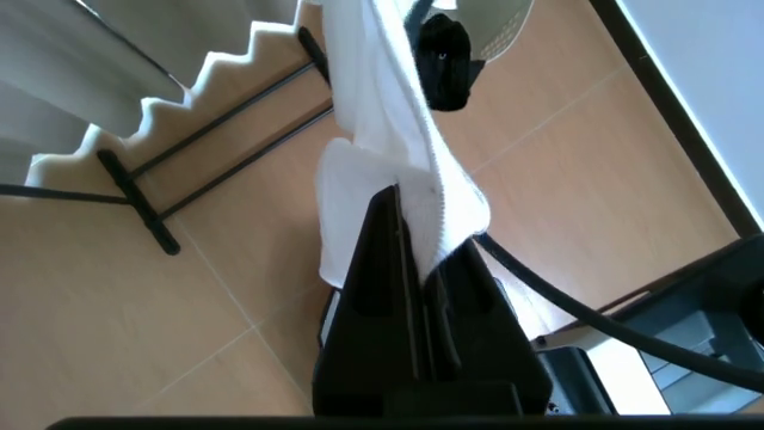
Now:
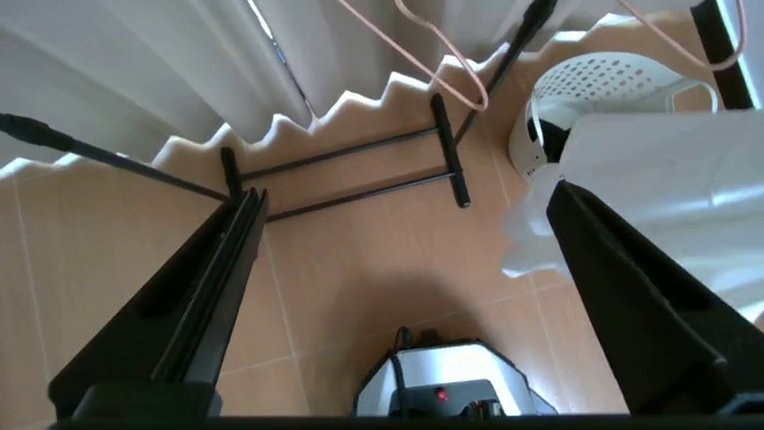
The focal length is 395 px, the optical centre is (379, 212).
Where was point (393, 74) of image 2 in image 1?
[254, 24]
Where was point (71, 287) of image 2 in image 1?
out of view
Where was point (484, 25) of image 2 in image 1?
out of view
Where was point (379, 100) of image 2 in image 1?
[247, 54]
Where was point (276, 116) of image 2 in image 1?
[144, 100]
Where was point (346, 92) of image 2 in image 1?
[210, 54]
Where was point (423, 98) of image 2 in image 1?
[291, 39]
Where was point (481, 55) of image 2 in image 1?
out of view
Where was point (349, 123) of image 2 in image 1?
[224, 84]
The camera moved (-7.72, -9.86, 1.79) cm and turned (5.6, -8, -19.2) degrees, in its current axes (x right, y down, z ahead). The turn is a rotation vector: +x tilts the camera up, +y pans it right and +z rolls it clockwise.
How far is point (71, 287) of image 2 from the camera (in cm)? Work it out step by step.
Match in image 1: out of view, so can't triangulate
Depth by eye ~ 132.4 cm
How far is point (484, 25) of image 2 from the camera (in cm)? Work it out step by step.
Match in image 1: out of view, so can't triangulate
Depth by eye ~ 111.8 cm
